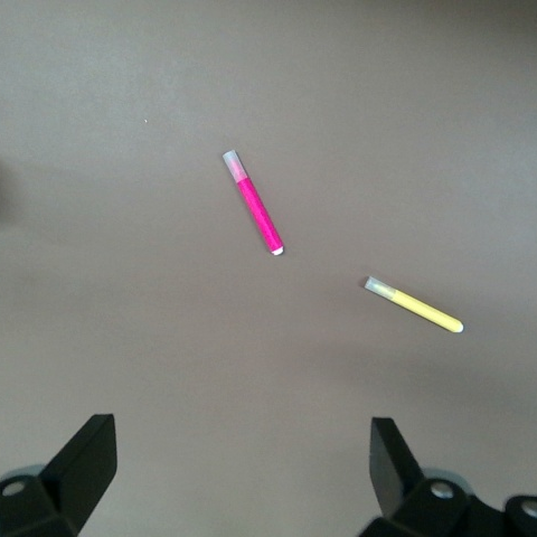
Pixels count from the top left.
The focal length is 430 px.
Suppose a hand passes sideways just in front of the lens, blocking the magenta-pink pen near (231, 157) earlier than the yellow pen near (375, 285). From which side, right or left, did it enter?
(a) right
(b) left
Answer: b
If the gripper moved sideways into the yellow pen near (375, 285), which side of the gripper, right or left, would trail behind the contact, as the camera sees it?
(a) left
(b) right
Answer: a
